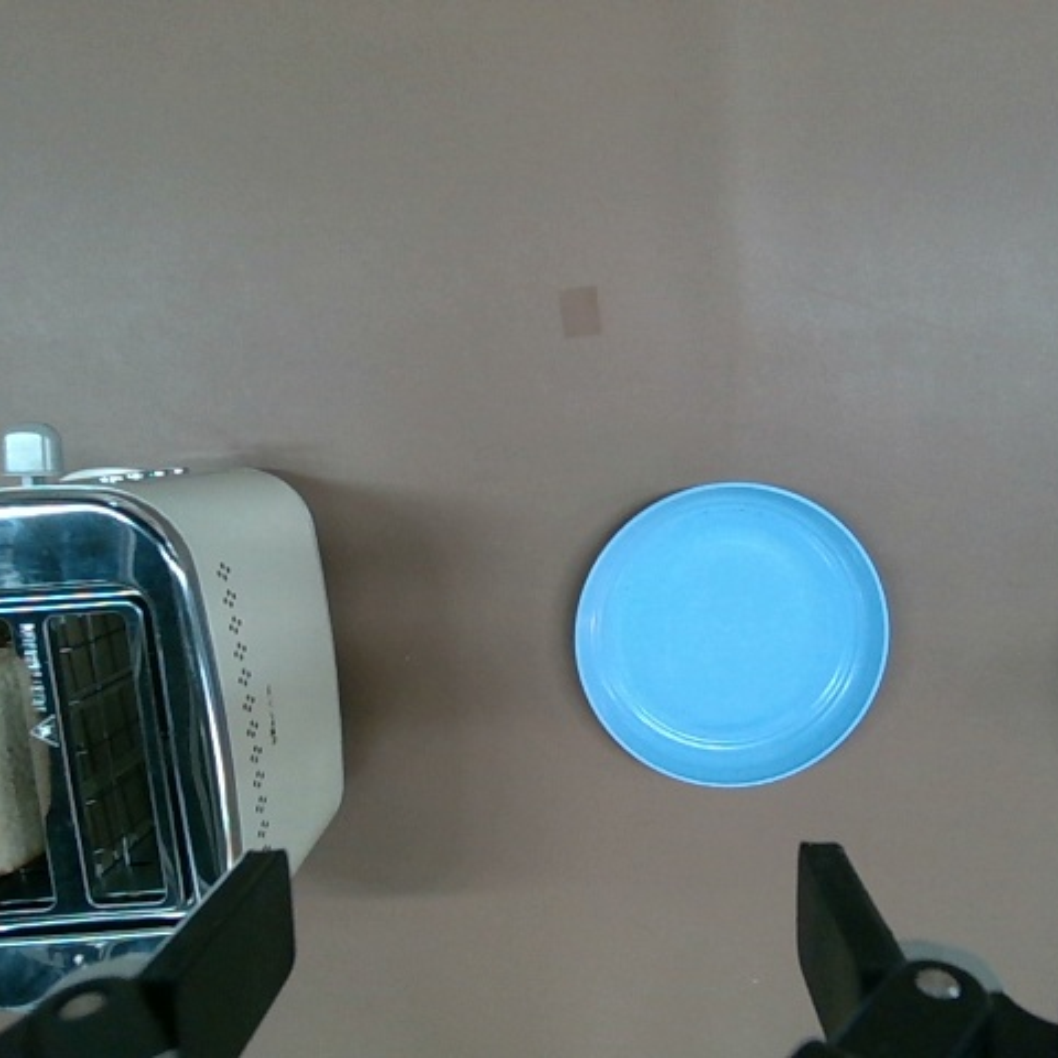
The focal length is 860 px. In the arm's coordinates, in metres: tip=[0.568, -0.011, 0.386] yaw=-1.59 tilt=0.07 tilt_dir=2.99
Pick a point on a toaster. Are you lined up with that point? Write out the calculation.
Toaster: at (159, 600)
Going straight down, the gripper lands at: (595, 538)
Error right in the picture ≈ -0.188 m
Error up in the picture ≈ 0.004 m
Picture right, in the arm's axes = (cos(yaw), sin(yaw)) = (cos(-1.59), sin(-1.59)) = (-0.019, -1.000)
Picture up, in the arm's axes = (-sin(yaw), cos(yaw)) = (1.000, -0.019)
Move = error right × picture right + error up × picture up = -0.188 × (-0.019, -1.000) + 0.004 × (1.000, -0.019) = (0.008, 0.188) m
Goal = tip + move = (0.568, -0.011) + (0.008, 0.188) = (0.576, 0.177) m
Length of the move = √(0.008² + 0.188²) = 0.188 m
Lined up (within 0.02 m)? 0.188 ≥ 0.02, so no
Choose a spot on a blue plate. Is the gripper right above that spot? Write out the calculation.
Blue plate: at (732, 644)
Going straight down, the gripper lands at: (595, 538)
Error right in the picture ≈ 0.088 m
Error up in the picture ≈ -0.070 m
Picture right, in the arm's axes = (cos(yaw), sin(yaw)) = (cos(-1.59), sin(-1.59)) = (-0.019, -1.000)
Picture up, in the arm's axes = (-sin(yaw), cos(yaw)) = (1.000, -0.019)
Move = error right × picture right + error up × picture up = 0.088 × (-0.019, -1.000) + (-0.070) × (1.000, -0.019) = (-0.072, -0.087) m
Goal = tip + move = (0.568, -0.011) + (-0.072, -0.087) = (0.496, -0.098) m
Length of the move = √((-0.072)² + (-0.087)²) = 0.113 m
Lined up (within 0.02 m)? 0.113 ≥ 0.02, so no
